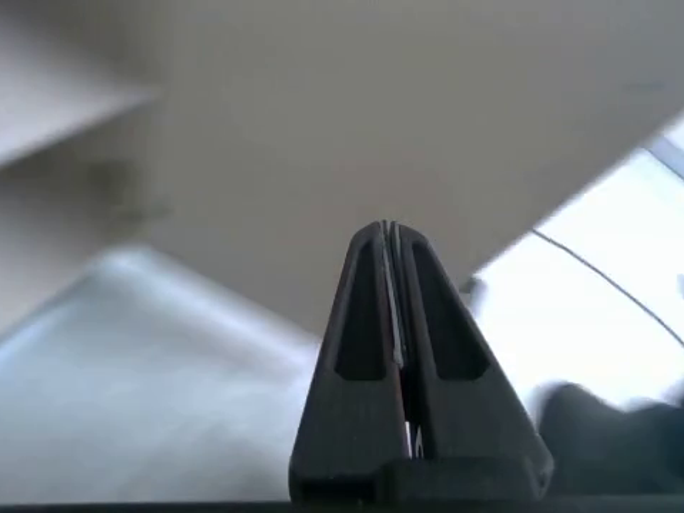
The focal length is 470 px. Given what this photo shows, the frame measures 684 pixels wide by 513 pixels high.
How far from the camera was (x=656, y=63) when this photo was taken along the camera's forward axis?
308mm

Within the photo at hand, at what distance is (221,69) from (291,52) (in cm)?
7.4

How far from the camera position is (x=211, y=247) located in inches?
24.05

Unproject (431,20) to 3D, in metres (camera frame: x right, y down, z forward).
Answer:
(0.064, -0.171, 0.336)

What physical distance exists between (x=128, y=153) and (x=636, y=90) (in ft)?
1.636

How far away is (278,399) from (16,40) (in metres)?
0.643

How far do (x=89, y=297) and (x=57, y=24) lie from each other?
446 mm

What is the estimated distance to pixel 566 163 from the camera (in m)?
0.377

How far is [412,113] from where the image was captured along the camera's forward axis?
1.278 ft

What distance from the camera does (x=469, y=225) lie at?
451 millimetres

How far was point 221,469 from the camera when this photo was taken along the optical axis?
73.8 centimetres

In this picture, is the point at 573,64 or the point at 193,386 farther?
the point at 193,386

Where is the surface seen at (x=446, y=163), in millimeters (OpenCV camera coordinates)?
(93, -83, 412)

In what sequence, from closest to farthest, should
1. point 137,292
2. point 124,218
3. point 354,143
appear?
point 354,143, point 124,218, point 137,292

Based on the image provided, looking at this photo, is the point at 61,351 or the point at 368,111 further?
the point at 61,351

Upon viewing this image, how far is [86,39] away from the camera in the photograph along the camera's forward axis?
0.462 metres

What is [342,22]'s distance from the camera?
13.88 inches

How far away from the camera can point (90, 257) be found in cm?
67.0

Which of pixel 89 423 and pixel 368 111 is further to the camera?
pixel 89 423

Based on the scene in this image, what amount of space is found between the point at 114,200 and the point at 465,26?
0.488 meters

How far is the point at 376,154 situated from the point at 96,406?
1.900 feet

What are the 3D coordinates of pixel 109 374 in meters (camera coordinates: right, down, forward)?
(-0.364, 0.184, 0.730)

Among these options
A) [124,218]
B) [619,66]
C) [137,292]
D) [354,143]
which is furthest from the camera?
[137,292]
